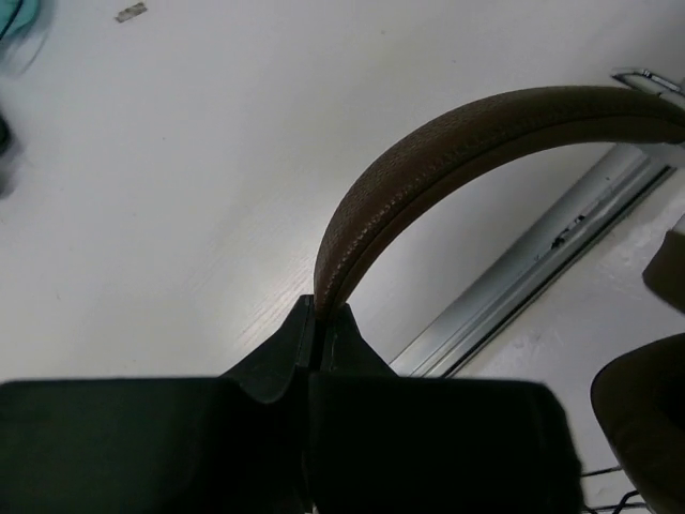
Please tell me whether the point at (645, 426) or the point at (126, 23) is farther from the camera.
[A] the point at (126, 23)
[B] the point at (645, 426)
A
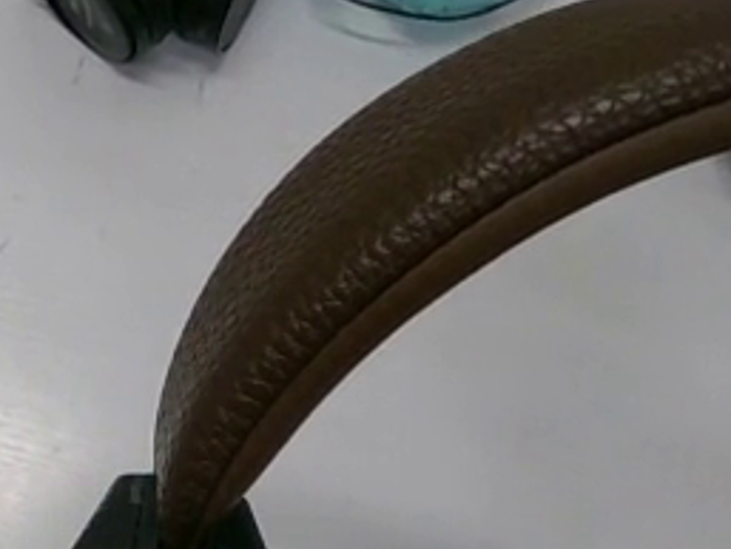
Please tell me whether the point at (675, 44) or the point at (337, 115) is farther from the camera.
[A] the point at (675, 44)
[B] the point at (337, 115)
B
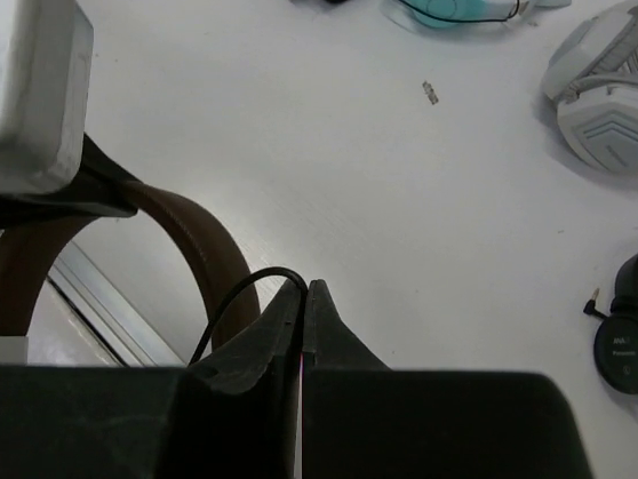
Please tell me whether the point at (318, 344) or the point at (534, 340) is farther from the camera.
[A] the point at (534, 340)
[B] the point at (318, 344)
A
